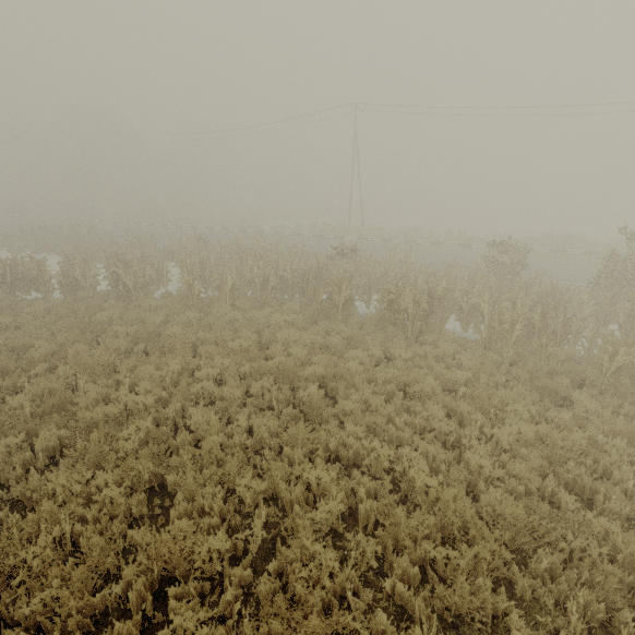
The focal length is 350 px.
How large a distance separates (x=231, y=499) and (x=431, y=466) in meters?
3.28

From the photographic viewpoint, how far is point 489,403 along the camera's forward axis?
7744 mm

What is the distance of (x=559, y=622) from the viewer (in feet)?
13.0

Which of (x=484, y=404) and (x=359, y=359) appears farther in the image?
(x=359, y=359)

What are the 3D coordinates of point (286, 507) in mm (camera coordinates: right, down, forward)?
(-466, 2821, 5208)

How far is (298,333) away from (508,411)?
5753mm

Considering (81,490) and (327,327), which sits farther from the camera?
(327,327)

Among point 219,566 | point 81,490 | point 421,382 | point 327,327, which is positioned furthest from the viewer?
point 327,327

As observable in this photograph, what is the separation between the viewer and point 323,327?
38.6ft

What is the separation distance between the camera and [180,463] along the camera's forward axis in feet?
19.0

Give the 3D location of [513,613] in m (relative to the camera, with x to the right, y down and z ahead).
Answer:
(2.18, 3.30, 3.96)

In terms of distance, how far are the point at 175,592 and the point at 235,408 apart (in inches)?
139

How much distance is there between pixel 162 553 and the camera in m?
4.16

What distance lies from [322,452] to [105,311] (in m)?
9.90

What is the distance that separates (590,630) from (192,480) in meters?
5.24

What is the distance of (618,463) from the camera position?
19.4 ft

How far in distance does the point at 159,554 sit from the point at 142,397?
3.47 metres

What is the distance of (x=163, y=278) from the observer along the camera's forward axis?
16932mm

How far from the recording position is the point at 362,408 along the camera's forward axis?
297 inches

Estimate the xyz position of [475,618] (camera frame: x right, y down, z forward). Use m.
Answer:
(1.80, 3.43, 4.05)

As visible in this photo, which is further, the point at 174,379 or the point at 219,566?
the point at 174,379

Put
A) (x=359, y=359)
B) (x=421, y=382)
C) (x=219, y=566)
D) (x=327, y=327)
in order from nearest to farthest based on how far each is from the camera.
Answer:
(x=219, y=566) → (x=421, y=382) → (x=359, y=359) → (x=327, y=327)
